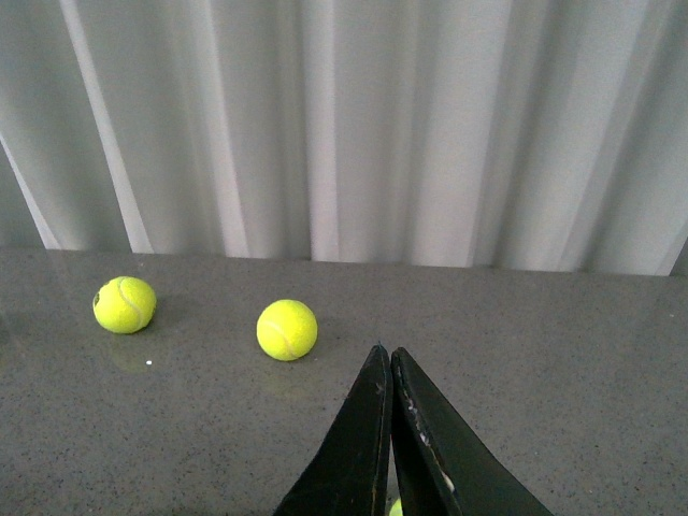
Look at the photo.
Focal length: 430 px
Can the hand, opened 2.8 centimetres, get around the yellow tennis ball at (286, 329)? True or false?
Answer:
False.
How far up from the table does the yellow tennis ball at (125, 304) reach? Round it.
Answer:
As it sits, the yellow tennis ball at (125, 304) is 6 centimetres tall.
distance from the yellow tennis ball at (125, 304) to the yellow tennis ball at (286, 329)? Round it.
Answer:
The yellow tennis ball at (125, 304) and the yellow tennis ball at (286, 329) are 20 centimetres apart.
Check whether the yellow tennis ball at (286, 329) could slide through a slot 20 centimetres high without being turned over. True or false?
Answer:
True.
